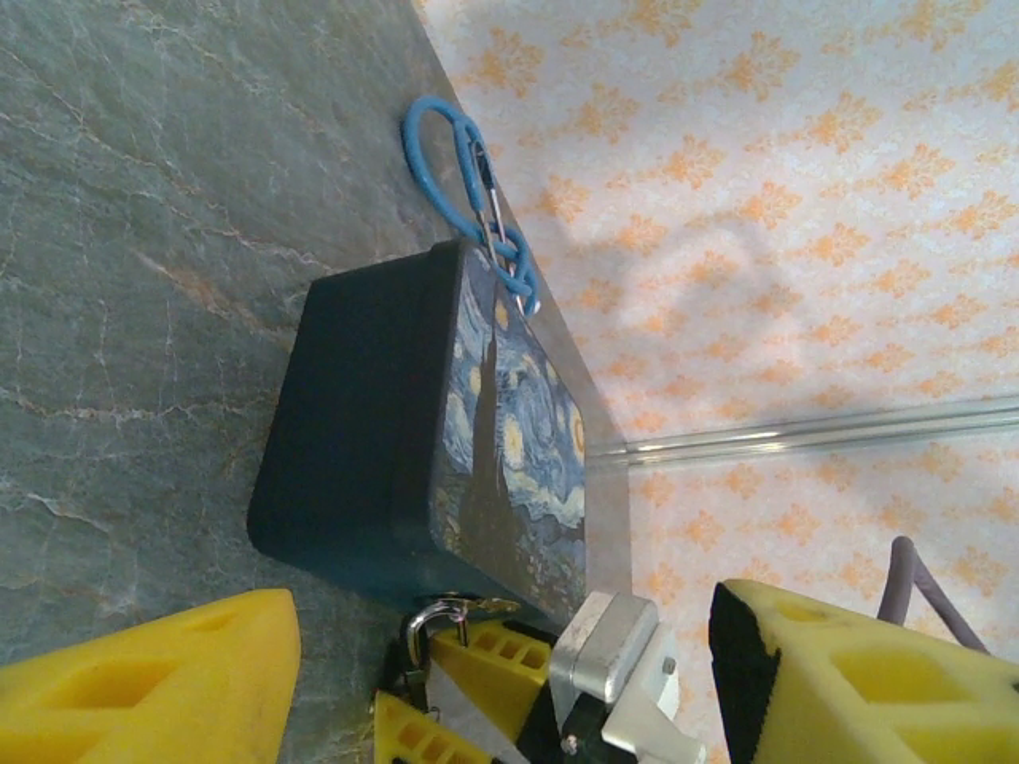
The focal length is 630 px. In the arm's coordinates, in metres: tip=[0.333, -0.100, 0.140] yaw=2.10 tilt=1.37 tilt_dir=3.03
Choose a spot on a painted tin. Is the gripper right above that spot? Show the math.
Painted tin: at (366, 430)
Going straight down, the gripper lands: left of the image
Offset right in the image ~ 0.077 m
Offset up in the image ~ 0.071 m
Image right, in the arm's axes = (cos(yaw), sin(yaw)) = (cos(2.10), sin(2.10)) = (-0.505, 0.863)
Image up, in the arm's axes = (-sin(yaw), cos(yaw)) = (-0.863, -0.505)
Move = offset right * image right + offset up * image up = 0.077 * (-0.505, 0.863) + 0.071 * (-0.863, -0.505) = (-0.100, 0.031) m
Target = tip + move = (0.333, -0.100) + (-0.100, 0.031) = (0.233, -0.069) m
Distance to move = sqrt((-0.100)**2 + 0.031**2) = 0.105 m
Lined up (within 0.02 m)? 0.105 >= 0.02, so no
